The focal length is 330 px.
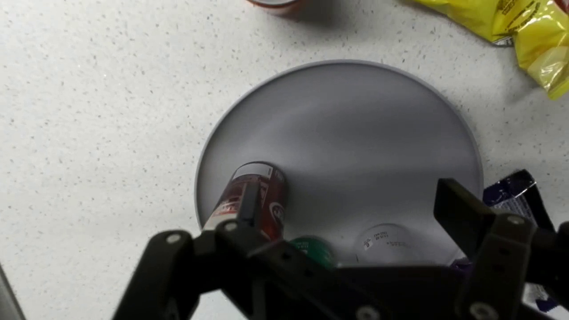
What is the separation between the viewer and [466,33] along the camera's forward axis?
26.0cm

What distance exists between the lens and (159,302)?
0.272ft

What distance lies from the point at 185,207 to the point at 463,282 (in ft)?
0.933

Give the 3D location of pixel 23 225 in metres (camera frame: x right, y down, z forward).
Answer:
(-0.273, 0.067, 0.339)

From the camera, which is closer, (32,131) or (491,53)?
(491,53)

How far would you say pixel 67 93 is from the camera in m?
0.287

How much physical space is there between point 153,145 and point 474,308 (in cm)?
28.6

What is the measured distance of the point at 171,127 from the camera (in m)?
0.294

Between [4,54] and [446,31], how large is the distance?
1.207 feet

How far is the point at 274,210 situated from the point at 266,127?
0.262ft

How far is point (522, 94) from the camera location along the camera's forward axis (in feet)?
0.906

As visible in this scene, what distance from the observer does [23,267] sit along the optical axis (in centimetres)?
35.9

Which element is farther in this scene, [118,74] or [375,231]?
[375,231]

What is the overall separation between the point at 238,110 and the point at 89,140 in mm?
145

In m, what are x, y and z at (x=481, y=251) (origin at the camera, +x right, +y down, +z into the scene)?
(0.056, 0.026, 0.094)

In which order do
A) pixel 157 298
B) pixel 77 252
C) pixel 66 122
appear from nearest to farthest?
pixel 157 298
pixel 66 122
pixel 77 252

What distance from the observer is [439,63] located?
269 millimetres

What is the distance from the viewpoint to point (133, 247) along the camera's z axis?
345mm

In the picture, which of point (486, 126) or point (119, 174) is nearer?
point (486, 126)

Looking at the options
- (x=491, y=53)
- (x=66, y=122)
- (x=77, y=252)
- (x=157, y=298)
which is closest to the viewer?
(x=157, y=298)

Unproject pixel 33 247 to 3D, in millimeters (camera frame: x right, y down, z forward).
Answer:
(-271, 93, 349)

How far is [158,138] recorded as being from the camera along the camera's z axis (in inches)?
11.76

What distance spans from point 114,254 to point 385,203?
0.288 m
